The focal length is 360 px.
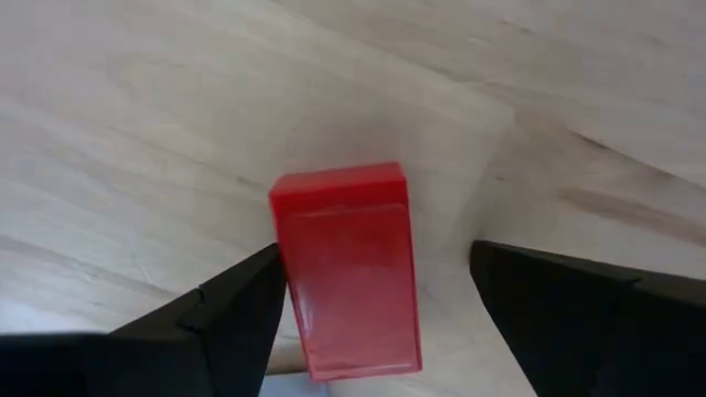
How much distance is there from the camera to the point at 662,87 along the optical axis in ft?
0.295

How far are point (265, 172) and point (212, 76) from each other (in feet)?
0.094

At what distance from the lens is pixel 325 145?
0.098 metres

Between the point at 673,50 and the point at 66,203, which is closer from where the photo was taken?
the point at 673,50

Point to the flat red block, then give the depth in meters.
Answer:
(344,309), 0.096 meters

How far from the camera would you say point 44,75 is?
94mm

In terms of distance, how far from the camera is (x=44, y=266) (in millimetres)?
115

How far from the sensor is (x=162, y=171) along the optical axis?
103mm

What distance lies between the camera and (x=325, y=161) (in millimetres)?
100

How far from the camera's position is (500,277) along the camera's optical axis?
0.091 m

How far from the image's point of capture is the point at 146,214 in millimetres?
107

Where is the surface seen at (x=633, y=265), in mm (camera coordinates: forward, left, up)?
(107, -86, -21)

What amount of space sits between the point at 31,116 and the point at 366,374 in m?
0.119

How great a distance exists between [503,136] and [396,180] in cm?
3.4

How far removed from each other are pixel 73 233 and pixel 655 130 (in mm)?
171

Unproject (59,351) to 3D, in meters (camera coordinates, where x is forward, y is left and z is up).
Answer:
(0.034, 0.028, -0.015)
